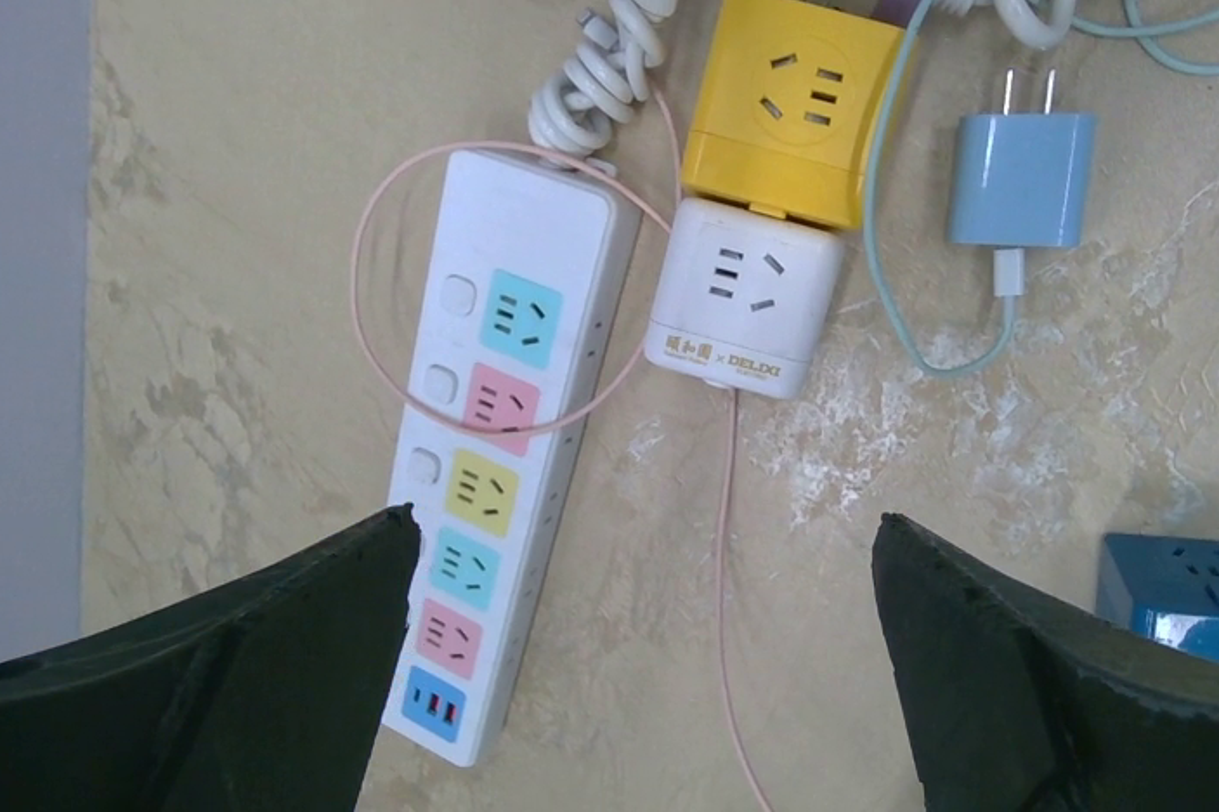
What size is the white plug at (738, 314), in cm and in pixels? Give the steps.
Actual span ≈ 6.0 cm
Opposite edges: (719, 386), (764, 216)
Apparent span = √((764 - 719)² + (386 - 216)²) = 176 px
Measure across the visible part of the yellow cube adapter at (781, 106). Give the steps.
Actual span ≈ 5.5 cm
Opposite edges: (702, 87), (872, 129)
Apparent span = √((872 - 702)² + (129 - 87)²) = 175 px
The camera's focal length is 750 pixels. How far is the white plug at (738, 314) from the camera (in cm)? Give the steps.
Distance from the camera = focal length · actual span / apparent span = 750 · 6.0 / 176 = 25.6 cm
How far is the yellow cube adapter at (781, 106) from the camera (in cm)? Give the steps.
Distance from the camera = focal length · actual span / apparent span = 750 · 5.5 / 175 = 23.6 cm
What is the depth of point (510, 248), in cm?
30.3
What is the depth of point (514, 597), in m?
0.347
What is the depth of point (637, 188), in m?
0.312
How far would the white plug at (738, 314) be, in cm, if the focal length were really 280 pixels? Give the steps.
Distance from the camera = focal length · actual span / apparent span = 280 · 6.0 / 176 = 9.5 cm
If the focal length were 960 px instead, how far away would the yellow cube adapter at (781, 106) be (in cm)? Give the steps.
Distance from the camera = focal length · actual span / apparent span = 960 · 5.5 / 175 = 30.2 cm
